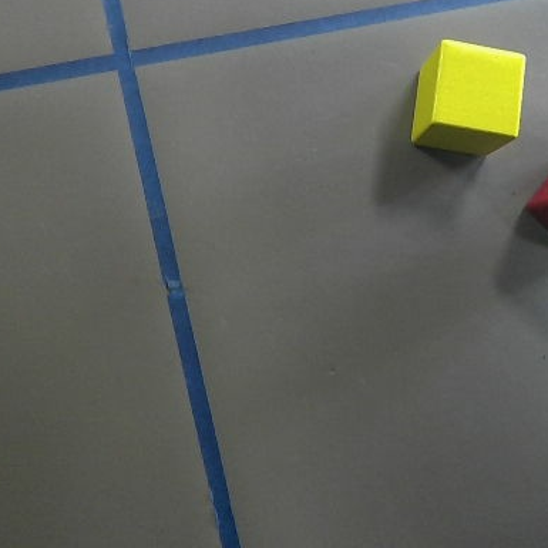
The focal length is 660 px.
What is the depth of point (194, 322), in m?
0.38
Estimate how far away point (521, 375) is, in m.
0.40
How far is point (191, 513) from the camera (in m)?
0.36
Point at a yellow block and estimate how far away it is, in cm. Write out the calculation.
Location: (470, 84)
Endpoints: (462, 151), (476, 46)
Size in the image = sqrt((476 - 462)^2 + (151 - 46)^2) = 106 px
Physical size ≈ 6.1 cm
Distance = focal length * physical size / size in the image = 660 * 6.1 / 106 = 38.0 cm
